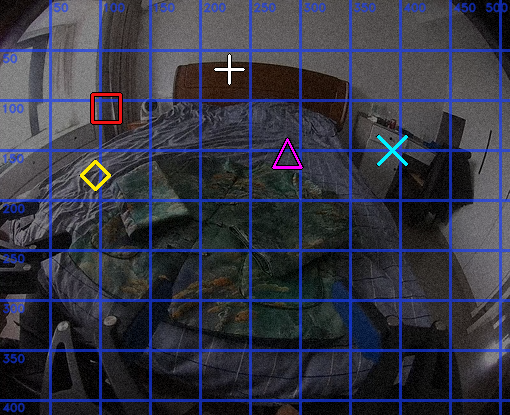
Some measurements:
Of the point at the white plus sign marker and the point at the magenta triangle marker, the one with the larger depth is the point at the white plus sign marker.
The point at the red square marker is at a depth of 1.60 m.
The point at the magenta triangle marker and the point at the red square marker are 2.29 m apart.
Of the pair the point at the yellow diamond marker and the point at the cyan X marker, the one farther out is the point at the cyan X marker.
